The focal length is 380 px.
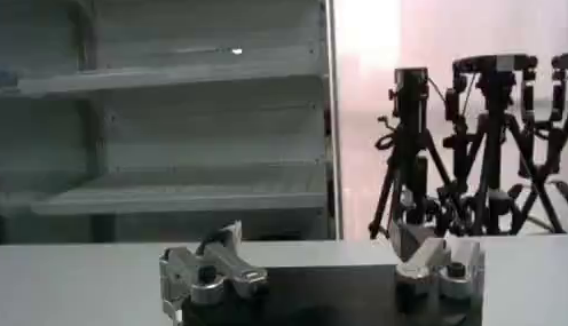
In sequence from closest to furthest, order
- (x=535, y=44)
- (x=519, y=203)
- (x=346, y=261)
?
(x=346, y=261) → (x=519, y=203) → (x=535, y=44)

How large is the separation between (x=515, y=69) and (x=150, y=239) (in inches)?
55.78

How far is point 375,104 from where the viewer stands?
1.49 meters

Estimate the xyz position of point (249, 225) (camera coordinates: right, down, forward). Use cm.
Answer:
(-12.9, 23.6, 145.0)

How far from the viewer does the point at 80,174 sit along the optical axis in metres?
1.44

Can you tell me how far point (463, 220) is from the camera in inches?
45.46

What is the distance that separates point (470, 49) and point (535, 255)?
3.910 feet

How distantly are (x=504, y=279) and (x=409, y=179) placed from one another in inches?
23.70

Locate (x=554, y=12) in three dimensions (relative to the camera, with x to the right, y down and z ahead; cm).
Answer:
(105.9, -59.0, 138.5)

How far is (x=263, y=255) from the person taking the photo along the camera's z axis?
22.65 inches

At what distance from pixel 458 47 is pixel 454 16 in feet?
0.40

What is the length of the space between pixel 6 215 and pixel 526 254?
129.6 cm

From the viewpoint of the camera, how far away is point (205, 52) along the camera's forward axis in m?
1.42

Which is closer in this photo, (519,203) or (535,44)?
(519,203)

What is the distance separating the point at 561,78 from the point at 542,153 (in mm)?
258

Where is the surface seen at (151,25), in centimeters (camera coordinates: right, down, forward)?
(-49.2, -51.3, 143.6)

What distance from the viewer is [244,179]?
127.6 centimetres

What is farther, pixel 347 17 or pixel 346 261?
pixel 347 17

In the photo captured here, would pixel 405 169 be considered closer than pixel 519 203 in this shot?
Yes

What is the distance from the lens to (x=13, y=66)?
3.850ft

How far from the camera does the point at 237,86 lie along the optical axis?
139.2 cm

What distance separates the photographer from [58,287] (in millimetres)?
535

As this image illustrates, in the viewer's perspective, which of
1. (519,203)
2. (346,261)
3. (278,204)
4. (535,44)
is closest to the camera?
(346,261)
